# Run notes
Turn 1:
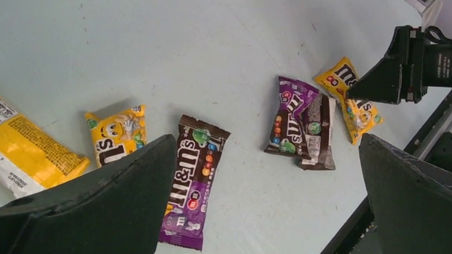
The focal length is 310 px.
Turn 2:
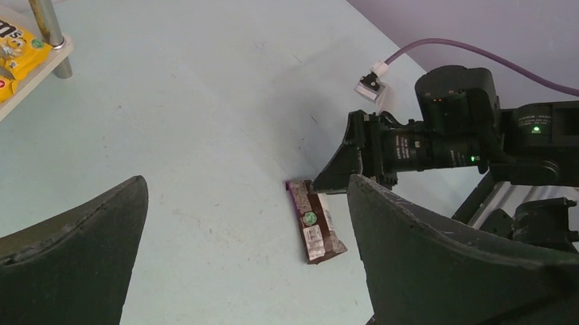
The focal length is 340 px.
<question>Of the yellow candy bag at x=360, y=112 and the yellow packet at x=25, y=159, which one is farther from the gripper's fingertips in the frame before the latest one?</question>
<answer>The yellow candy bag.</answer>
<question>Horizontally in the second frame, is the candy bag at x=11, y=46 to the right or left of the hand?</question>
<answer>Left.</answer>
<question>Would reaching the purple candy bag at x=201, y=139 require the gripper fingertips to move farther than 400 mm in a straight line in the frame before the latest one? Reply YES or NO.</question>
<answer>NO.</answer>
